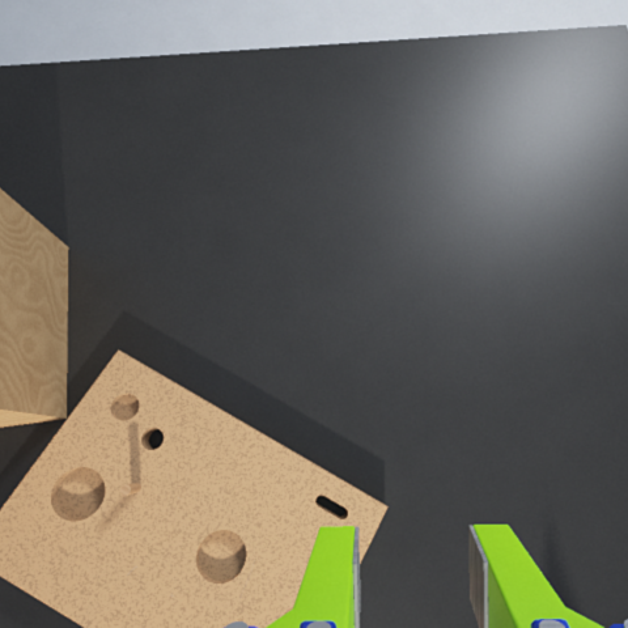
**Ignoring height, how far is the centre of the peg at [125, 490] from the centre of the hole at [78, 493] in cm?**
2.9 cm

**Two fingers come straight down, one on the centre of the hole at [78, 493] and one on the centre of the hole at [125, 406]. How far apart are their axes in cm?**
4.8 cm

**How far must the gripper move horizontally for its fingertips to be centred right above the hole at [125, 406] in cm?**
13.9 cm

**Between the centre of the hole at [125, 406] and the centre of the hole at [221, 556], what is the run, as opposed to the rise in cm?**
9.5 cm

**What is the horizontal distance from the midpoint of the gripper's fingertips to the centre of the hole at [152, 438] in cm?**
11.8 cm

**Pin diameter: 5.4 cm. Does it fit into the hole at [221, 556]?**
no

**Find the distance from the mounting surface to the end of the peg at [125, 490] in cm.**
1.6 cm

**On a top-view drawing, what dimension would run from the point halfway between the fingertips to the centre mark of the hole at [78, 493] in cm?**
14.7 cm

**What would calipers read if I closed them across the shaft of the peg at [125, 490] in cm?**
0.5 cm

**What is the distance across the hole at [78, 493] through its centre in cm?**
2.7 cm

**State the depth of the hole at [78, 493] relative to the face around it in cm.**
0.7 cm

